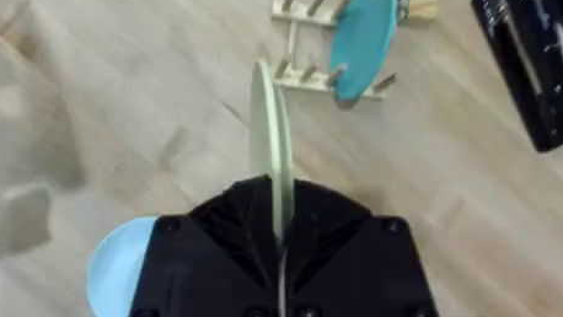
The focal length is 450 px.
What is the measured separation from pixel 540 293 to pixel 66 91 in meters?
0.524

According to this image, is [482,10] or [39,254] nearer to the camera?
[39,254]

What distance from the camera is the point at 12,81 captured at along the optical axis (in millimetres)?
417

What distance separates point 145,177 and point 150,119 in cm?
5.6

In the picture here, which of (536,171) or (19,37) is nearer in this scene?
(19,37)

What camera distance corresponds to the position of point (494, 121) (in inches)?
19.23

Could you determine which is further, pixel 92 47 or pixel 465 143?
pixel 465 143

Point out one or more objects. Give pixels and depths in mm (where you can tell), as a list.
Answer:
- pale cream-yellow plate (272,146)
- rack (311,68): 411 mm

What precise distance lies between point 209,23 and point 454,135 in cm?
28.0

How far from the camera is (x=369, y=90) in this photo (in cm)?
45.3

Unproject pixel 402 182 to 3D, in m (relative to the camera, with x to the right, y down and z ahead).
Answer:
(0.125, 0.025, 0.467)

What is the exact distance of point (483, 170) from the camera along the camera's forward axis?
48.2 cm

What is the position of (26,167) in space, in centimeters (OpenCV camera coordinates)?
(-23.6, 0.9, 41.3)

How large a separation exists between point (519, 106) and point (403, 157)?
0.143 meters

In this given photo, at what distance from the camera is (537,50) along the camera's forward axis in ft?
1.465

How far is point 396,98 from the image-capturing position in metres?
0.473

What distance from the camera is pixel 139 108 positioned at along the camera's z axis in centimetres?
43.2

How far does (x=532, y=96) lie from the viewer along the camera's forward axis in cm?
47.8
